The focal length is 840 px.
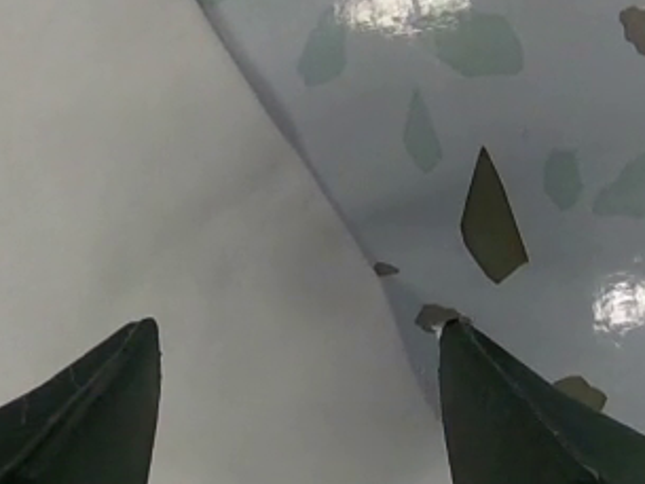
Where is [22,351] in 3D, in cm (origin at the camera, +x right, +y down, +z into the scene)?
(-7.2, 2.6, 19.8)

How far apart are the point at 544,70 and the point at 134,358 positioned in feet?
0.297

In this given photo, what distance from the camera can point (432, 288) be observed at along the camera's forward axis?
0.566 feet

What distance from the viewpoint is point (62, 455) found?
8.9 centimetres

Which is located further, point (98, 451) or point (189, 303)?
point (189, 303)

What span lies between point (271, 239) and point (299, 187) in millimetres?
13

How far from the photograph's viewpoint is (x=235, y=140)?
17.1 centimetres

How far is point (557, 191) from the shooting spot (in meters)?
0.162

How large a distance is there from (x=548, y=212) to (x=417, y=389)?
0.048 meters

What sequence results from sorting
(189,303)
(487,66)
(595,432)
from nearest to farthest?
(595,432) → (487,66) → (189,303)

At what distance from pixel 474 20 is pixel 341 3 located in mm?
25

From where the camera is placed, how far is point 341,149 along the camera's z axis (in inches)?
6.59

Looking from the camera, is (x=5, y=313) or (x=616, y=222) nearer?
(x=616, y=222)

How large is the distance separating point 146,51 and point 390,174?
5.5 cm

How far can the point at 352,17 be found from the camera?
6.26 inches

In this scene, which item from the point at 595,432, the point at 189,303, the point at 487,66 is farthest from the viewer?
the point at 189,303

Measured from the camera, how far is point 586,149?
158 mm

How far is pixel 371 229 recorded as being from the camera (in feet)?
0.562

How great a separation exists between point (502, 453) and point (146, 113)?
0.346 feet

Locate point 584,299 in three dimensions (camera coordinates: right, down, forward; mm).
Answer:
(52, 11, 167)

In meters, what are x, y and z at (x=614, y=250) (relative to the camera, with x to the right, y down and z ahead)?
(0.057, 0.002, 0.163)

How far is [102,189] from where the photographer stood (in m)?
0.180
